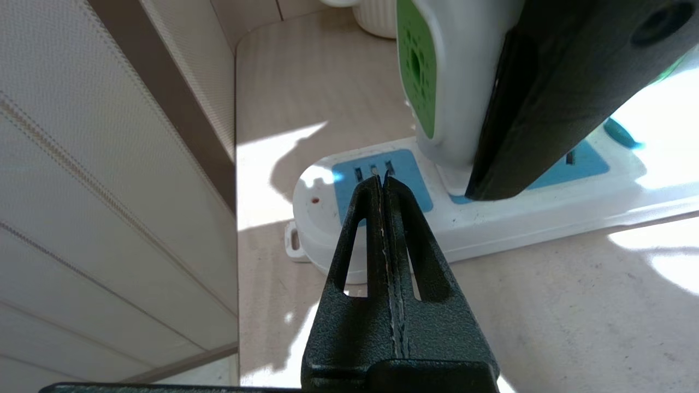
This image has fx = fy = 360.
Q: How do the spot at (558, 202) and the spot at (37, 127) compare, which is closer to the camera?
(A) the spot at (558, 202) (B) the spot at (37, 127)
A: (A)
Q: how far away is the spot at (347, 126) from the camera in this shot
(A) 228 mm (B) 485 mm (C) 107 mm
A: (A)
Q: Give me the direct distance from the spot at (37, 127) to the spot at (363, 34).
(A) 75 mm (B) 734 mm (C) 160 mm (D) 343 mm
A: (D)
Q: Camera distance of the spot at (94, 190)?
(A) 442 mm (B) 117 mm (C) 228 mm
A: (A)
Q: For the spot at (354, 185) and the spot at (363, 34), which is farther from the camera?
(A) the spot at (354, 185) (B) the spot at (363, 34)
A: (B)
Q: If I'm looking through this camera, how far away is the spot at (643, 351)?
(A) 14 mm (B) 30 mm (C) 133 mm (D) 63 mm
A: (C)
